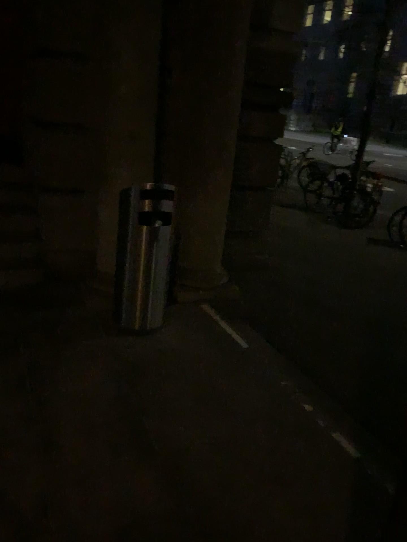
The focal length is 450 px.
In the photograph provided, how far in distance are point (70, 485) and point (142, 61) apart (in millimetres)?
2513

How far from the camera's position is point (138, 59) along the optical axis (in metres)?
2.94

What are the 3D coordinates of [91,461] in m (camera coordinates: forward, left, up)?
(1.96, 0.49, -0.86)

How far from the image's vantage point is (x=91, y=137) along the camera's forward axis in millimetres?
3635

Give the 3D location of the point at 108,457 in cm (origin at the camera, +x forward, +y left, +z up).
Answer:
(199, 42, -85)

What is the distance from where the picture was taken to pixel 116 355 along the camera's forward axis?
2.81 m

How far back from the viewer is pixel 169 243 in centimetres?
339

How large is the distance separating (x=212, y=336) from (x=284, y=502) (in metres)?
1.44

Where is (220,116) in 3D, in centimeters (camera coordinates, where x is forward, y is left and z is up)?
(332, -13, 110)

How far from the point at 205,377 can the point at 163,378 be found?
0.26 meters

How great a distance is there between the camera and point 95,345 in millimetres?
2893

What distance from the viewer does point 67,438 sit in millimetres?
2076

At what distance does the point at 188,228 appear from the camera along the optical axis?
3670 mm

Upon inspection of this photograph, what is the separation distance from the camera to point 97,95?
336 cm

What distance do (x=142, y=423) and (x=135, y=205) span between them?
1288 millimetres

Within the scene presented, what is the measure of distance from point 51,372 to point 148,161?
5.26 feet

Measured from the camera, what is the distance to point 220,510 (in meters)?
1.80

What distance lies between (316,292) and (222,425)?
268 centimetres
